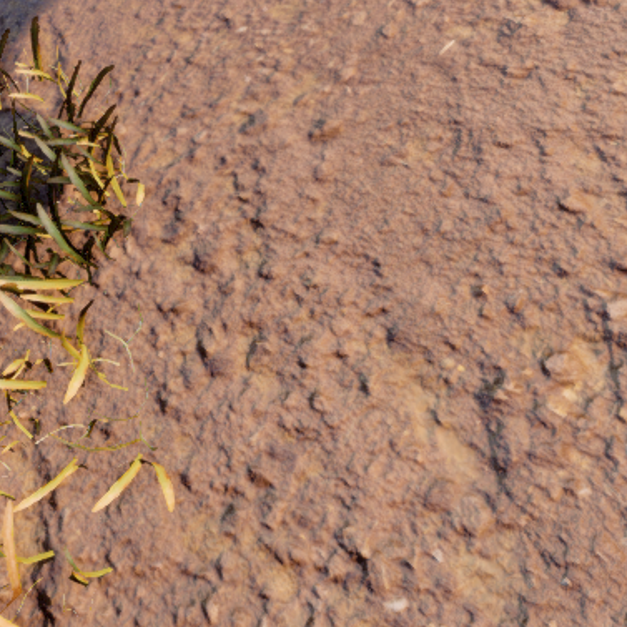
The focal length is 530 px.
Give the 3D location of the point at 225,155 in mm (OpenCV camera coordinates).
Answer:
(-800, -1432, 4593)

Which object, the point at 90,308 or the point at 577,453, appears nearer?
the point at 577,453

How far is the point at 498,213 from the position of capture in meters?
3.86

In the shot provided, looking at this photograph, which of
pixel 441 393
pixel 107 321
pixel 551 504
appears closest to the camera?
pixel 551 504

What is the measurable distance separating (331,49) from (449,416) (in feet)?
11.3

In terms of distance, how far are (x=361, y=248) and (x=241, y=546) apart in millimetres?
2114

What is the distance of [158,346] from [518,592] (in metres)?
2.70

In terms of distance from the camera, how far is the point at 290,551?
3406 millimetres

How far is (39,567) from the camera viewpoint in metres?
3.66

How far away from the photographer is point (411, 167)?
4140mm

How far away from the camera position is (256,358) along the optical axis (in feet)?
12.7

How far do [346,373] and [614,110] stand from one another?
9.11 ft

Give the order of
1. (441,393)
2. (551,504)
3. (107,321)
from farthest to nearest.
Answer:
1. (107,321)
2. (441,393)
3. (551,504)

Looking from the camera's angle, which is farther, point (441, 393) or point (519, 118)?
point (519, 118)

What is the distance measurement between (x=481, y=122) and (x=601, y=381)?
207 centimetres

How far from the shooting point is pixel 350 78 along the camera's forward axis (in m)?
4.59

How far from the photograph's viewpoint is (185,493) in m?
3.64

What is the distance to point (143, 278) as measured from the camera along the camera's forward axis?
170 inches

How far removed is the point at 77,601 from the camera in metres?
3.54

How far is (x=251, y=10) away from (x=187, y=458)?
14.5 ft

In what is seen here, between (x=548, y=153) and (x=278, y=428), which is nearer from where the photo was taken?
(x=278, y=428)

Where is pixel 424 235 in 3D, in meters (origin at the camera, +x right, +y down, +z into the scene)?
(0.81, -0.59, 3.92)

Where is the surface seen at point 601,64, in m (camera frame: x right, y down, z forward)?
(2.24, -1.96, 4.08)
